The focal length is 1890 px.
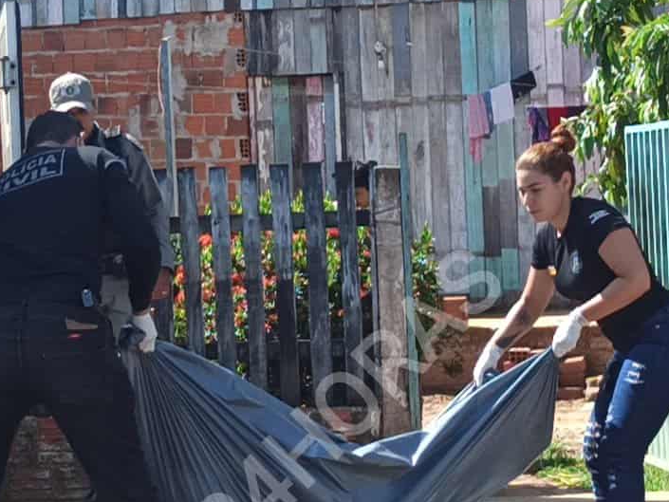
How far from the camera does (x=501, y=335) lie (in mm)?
7452

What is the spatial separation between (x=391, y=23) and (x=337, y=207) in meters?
7.32

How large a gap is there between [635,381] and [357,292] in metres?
3.17

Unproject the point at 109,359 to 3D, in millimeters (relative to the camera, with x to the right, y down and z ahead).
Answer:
(-772, 372, 6539)

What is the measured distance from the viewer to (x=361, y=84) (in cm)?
1732

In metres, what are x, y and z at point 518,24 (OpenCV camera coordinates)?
(1.66, -2.04, 17.09)

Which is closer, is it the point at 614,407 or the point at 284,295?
the point at 614,407

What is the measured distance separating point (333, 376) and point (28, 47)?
8483mm

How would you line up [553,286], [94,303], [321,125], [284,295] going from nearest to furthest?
[94,303], [553,286], [284,295], [321,125]

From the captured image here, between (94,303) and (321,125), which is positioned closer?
(94,303)

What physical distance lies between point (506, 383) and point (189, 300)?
115 inches

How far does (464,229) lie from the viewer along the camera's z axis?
16950mm

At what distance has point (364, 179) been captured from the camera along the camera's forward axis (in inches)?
404

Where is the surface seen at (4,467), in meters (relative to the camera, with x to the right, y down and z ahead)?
(-1.14, 0.75, 6.57)

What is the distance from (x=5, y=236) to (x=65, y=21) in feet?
37.8

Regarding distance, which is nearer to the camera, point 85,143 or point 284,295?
point 85,143

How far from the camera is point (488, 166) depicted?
17.0 m

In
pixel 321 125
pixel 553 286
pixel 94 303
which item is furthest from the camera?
pixel 321 125

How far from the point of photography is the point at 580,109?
666 inches

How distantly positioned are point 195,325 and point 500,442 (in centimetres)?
293

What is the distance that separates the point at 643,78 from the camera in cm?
1226

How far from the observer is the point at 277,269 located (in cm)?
1009

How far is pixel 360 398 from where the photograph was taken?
1033cm
